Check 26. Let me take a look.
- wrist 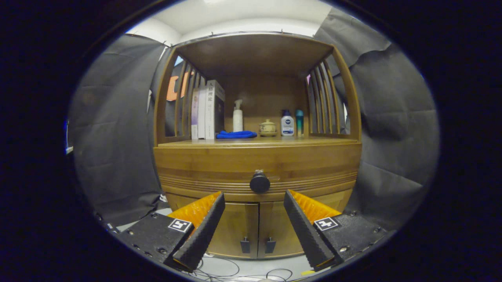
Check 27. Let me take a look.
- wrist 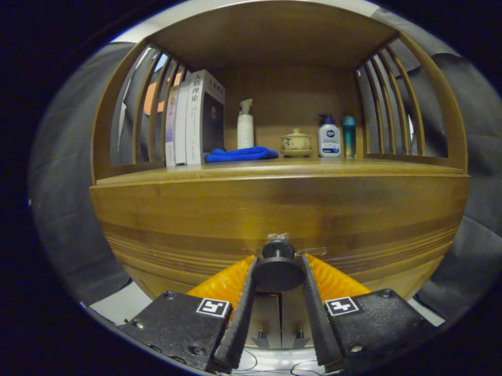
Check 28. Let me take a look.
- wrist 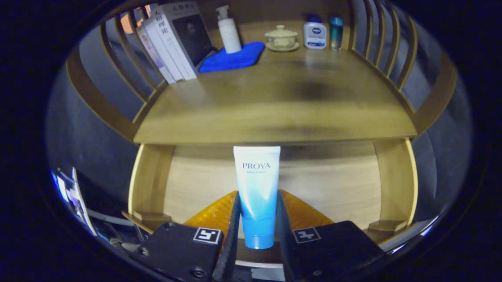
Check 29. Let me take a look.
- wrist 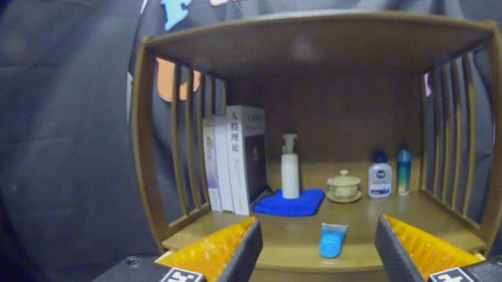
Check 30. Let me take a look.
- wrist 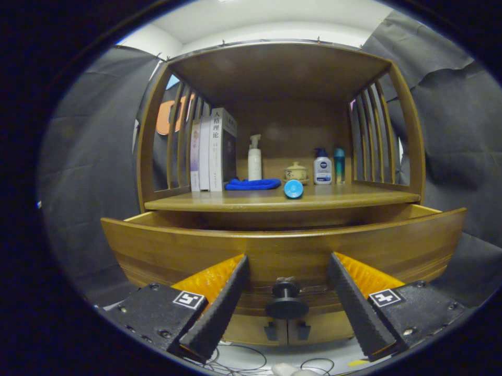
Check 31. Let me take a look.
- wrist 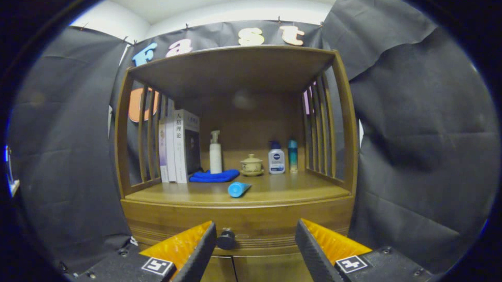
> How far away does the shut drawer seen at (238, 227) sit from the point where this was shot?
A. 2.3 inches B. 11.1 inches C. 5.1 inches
B
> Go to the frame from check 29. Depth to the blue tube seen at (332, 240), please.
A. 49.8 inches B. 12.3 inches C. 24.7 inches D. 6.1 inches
B
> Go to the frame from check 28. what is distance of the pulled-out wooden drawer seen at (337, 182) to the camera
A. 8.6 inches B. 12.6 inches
A
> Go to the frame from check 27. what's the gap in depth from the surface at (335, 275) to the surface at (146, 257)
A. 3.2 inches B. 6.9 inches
A
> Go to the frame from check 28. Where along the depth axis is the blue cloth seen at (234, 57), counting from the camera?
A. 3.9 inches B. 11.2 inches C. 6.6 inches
B
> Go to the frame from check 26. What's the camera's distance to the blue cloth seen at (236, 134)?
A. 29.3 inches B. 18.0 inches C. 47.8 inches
B
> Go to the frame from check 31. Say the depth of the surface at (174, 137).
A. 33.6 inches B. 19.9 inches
B
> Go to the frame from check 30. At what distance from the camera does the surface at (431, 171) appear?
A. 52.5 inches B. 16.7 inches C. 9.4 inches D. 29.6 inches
B
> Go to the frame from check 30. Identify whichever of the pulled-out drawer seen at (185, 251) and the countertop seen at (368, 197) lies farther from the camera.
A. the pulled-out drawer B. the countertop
B
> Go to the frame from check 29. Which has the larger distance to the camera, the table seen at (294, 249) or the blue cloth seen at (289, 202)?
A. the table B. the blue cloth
B
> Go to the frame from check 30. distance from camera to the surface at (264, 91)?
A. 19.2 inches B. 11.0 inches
A
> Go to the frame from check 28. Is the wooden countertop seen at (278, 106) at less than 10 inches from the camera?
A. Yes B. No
A
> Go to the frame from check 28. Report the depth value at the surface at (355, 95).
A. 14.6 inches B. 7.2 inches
B
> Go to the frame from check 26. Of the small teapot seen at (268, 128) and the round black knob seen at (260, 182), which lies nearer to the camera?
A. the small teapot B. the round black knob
B
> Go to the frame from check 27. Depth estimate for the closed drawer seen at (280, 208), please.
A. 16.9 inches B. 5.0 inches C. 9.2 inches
B
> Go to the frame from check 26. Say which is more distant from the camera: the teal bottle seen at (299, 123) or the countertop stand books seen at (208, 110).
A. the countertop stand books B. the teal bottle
B
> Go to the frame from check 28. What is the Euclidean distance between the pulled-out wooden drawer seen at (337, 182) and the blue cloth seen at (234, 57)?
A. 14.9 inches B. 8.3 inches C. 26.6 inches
A
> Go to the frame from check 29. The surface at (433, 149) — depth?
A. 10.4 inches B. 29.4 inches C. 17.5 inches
C
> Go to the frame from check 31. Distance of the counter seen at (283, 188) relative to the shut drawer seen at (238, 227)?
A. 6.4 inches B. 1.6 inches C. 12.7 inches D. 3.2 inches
A
